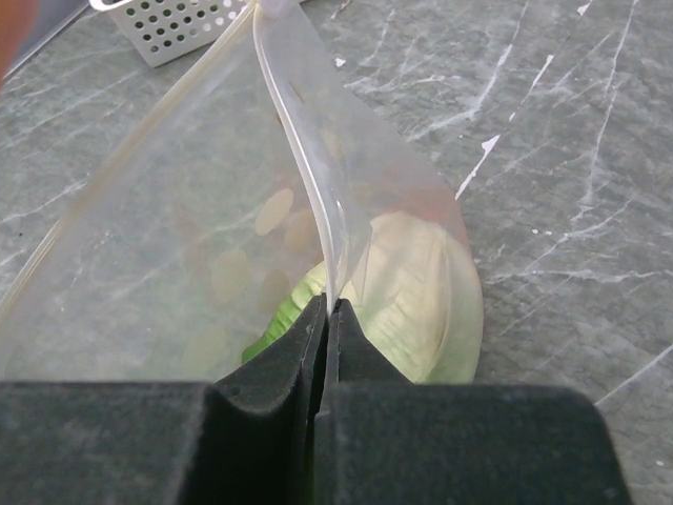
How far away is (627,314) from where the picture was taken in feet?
1.085

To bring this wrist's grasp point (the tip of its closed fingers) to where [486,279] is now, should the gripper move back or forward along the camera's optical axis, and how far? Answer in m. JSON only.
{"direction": "forward", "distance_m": 0.207}

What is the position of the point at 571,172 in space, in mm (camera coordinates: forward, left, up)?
(383, -201, 69)

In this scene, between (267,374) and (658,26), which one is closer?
(267,374)

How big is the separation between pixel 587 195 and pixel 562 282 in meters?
0.083

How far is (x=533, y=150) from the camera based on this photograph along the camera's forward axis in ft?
1.299

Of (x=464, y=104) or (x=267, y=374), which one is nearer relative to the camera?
(x=267, y=374)

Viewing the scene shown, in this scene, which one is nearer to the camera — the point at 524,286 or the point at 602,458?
the point at 602,458

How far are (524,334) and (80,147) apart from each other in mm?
455

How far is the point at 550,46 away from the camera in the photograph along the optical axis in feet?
1.442

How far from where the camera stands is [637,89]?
0.406 meters

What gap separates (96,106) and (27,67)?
122 mm

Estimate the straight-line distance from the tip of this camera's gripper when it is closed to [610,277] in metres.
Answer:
0.288

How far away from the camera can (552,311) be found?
339mm

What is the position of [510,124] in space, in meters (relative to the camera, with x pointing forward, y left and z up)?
(0.410, -0.159, 0.117)

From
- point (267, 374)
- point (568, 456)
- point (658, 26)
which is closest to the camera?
point (568, 456)

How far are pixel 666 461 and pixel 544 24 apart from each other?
1.315 ft

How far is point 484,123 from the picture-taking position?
16.31 inches

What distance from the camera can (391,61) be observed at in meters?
0.459

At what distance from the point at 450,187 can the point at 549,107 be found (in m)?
0.125

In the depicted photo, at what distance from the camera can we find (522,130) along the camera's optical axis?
15.98 inches

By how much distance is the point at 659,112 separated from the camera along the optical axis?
1.294 feet

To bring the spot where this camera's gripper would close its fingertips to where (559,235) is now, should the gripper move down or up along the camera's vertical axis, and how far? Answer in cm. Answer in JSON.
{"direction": "up", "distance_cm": 3.2}

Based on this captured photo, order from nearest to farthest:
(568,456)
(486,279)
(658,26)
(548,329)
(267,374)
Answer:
(568,456)
(267,374)
(548,329)
(486,279)
(658,26)

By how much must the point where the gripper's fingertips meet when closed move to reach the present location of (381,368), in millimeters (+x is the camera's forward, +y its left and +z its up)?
(-62, -11, -4)

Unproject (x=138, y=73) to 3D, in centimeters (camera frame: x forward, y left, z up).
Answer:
(50.1, 21.7, 19.7)

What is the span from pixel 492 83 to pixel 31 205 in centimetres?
46.3
